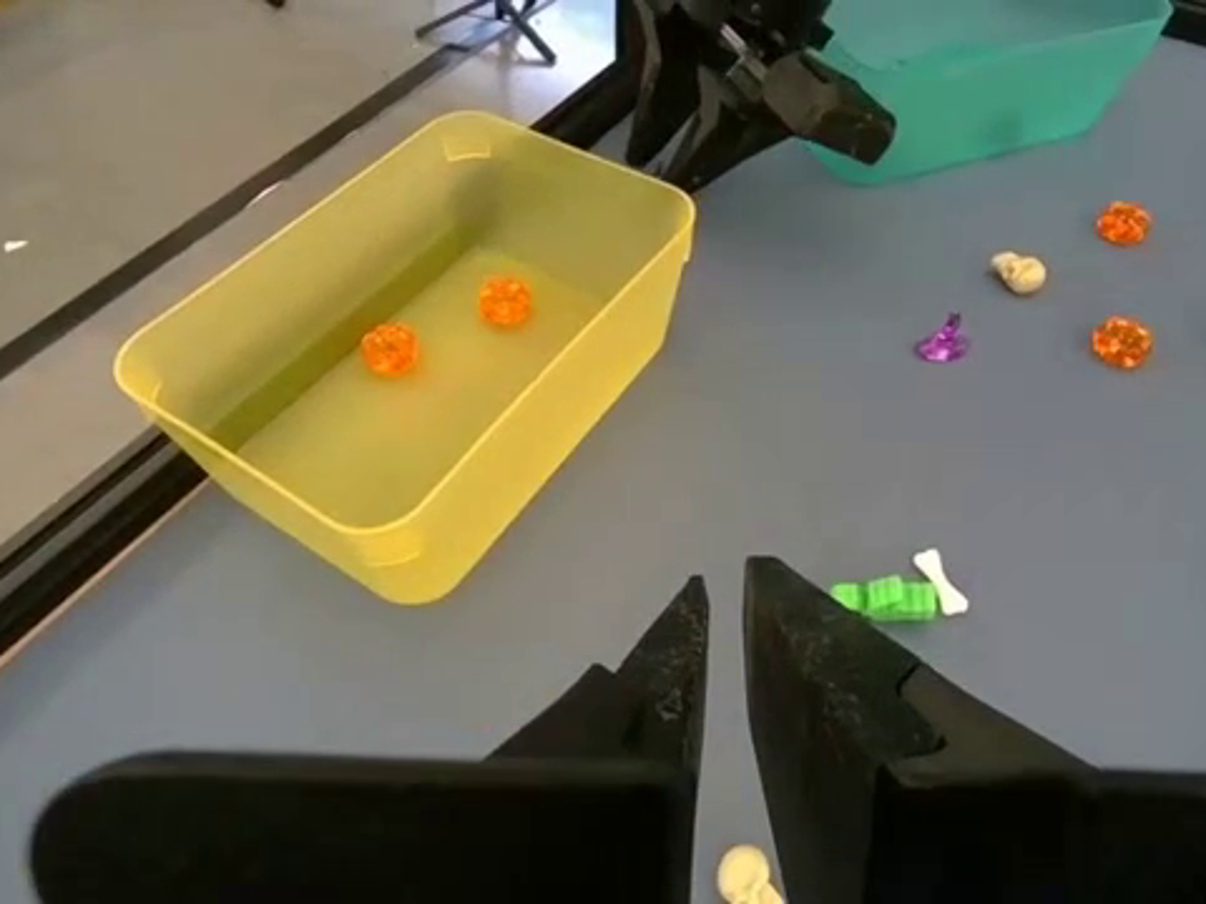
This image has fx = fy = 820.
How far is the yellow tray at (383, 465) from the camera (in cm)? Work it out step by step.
Real size ≈ 13.5 cm
Edges: (305, 214), (575, 444)
Size in the image = sqrt((575 - 305)^2 + (444 - 214)^2) = 355 px
Distance from the camera = focal length * real size / size in the image = 820 * 13.5 / 355 = 31.2 cm
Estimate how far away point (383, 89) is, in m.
2.049
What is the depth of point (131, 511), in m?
0.298
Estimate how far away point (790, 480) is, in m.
0.319
